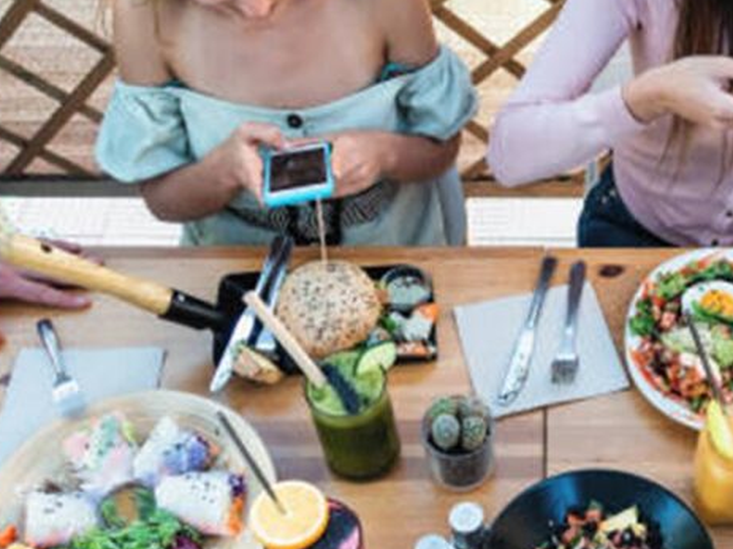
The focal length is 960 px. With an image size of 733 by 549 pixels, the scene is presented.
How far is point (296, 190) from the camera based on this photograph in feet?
4.21

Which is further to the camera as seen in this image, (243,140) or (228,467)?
(243,140)

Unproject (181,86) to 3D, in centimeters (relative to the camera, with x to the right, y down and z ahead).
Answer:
(-30, -31, 167)

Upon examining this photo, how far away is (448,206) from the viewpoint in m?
1.91

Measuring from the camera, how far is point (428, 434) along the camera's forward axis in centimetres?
109

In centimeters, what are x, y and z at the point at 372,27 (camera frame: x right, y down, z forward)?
(2, -41, 164)

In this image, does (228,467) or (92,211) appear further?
(92,211)

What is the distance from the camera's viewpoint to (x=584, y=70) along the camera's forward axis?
1.48 m

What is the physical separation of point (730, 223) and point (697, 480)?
2.31ft

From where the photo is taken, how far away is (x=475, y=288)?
1.35 m

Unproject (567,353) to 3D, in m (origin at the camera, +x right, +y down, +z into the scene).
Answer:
(0.26, 0.10, 1.22)

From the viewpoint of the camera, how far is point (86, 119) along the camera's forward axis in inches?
118

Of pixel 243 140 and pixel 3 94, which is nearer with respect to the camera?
pixel 243 140

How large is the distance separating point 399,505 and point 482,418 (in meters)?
0.15

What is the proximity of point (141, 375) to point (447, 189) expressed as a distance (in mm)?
783

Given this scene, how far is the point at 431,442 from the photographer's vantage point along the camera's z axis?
3.56ft

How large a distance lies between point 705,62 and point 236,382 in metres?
0.76

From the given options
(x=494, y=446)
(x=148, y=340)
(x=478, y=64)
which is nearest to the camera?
(x=494, y=446)

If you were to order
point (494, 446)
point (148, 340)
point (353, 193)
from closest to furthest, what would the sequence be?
point (494, 446), point (148, 340), point (353, 193)

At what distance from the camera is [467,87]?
5.67 ft

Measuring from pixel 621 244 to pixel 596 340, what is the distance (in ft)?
1.84

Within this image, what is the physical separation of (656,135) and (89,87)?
1.78m

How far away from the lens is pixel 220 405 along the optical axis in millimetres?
1204
